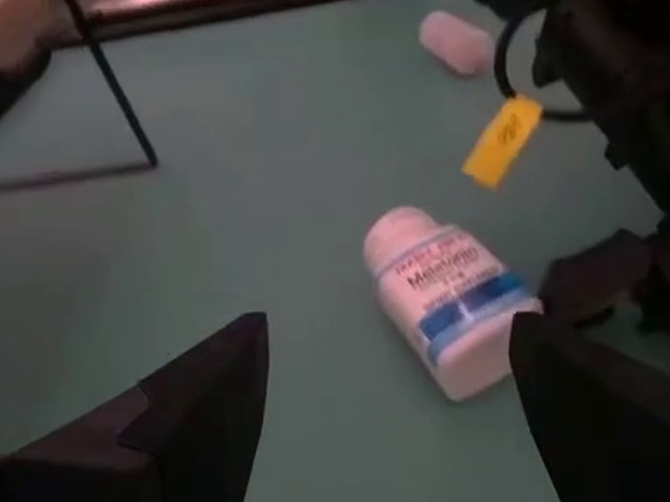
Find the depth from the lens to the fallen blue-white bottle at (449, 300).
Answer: From the viewpoint of this photo, the fallen blue-white bottle at (449, 300) is 22.4cm away.
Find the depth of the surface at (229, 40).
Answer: From the viewpoint of this photo, the surface at (229, 40) is 55.2cm away.
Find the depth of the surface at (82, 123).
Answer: From the viewpoint of this photo, the surface at (82, 123) is 48.8cm away.
